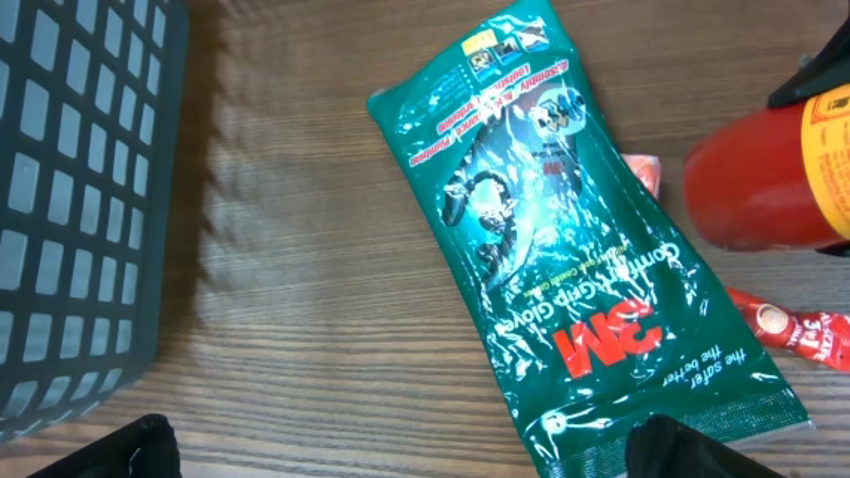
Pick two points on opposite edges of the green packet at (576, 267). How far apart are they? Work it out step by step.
Physical size ≈ 12.7 cm
Edges: (478, 330), (663, 213)
Apparent size = sqrt((663 - 478)^2 + (330 - 213)^2) = 219 px
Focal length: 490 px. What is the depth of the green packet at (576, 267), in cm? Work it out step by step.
Depth = focal length * physical size / apparent size = 490 * 12.7 / 219 = 28.4 cm
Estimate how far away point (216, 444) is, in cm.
33.9
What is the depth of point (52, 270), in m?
0.243
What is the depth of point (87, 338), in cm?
26.9
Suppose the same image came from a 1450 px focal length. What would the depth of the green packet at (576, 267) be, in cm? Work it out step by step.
Depth = focal length * physical size / apparent size = 1450 * 12.7 / 219 = 84.1 cm
